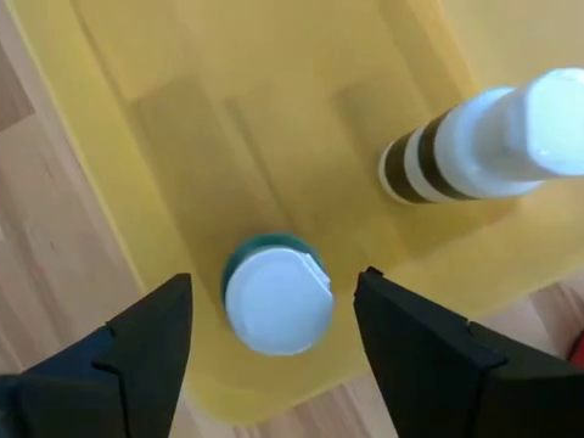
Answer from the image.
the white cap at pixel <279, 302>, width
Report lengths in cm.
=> 2.7 cm.
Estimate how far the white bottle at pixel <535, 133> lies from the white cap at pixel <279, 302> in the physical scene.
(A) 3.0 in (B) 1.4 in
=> A
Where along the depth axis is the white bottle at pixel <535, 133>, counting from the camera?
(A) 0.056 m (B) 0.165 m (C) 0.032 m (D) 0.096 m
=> D
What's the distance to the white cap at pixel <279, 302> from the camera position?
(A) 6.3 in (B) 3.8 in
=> B
